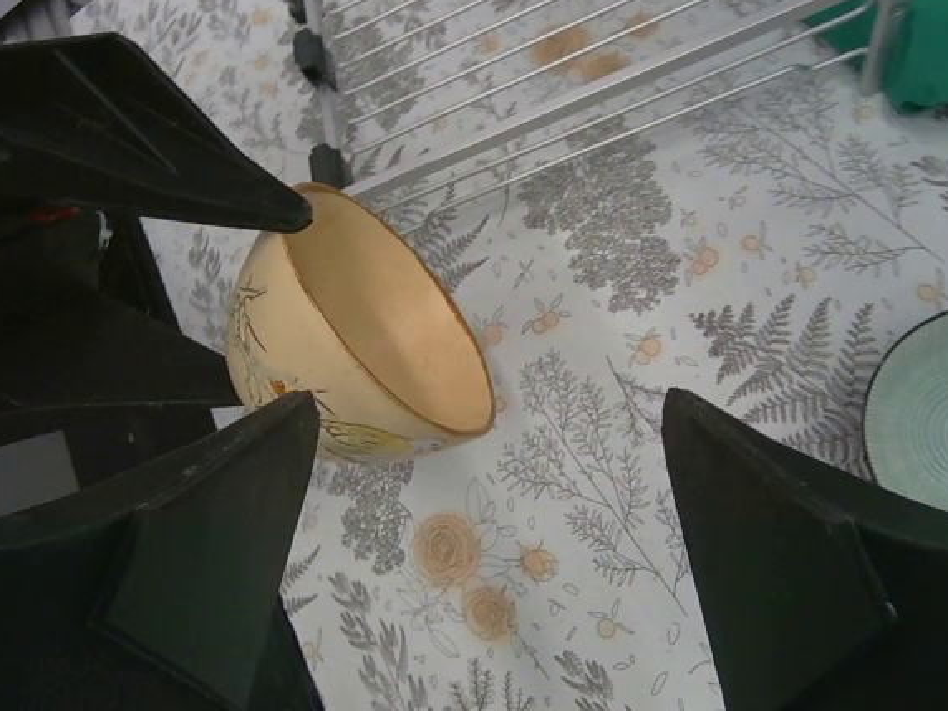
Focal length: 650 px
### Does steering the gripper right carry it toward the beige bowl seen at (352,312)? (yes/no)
No

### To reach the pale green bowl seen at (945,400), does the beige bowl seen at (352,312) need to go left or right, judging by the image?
right

